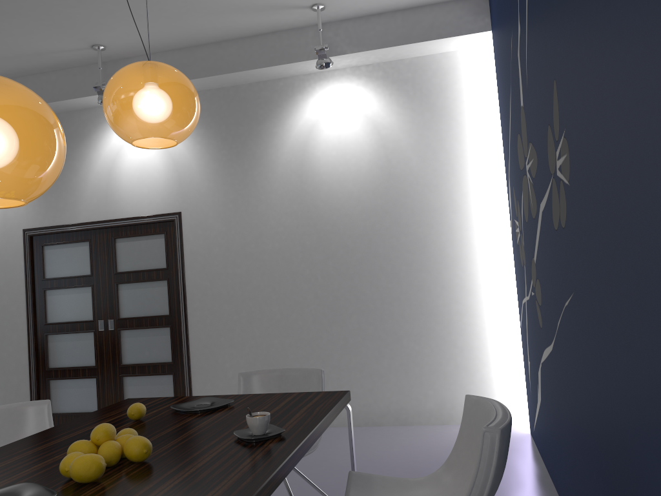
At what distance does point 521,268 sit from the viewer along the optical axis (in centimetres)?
400

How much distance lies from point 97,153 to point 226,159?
1385 mm

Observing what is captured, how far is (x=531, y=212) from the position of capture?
10.7 ft

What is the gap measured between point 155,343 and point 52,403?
4.24 feet

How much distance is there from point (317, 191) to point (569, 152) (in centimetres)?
324

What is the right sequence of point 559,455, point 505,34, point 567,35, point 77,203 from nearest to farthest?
point 567,35, point 559,455, point 505,34, point 77,203

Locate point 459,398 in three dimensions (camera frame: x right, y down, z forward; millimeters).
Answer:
(1090, 1270, 4844)

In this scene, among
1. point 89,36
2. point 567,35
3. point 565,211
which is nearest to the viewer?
point 567,35

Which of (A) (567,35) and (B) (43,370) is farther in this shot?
(B) (43,370)

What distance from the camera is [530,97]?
2899mm

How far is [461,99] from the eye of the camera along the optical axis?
4.94m

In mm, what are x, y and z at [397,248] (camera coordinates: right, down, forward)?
(590, 8, 5008)

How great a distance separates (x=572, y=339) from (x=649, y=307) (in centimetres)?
105

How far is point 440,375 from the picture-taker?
16.0 ft

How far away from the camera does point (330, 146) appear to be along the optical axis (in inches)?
204

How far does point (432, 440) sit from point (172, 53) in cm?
404

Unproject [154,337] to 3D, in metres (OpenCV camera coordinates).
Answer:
(-1.70, 0.86, 5.52)

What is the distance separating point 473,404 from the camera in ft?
7.12

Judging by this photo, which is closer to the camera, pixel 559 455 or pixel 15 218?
pixel 559 455

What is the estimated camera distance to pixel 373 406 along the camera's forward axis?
5.00m

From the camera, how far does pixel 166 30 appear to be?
15.9ft

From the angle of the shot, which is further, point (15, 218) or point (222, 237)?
point (15, 218)

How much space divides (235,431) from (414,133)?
11.9ft
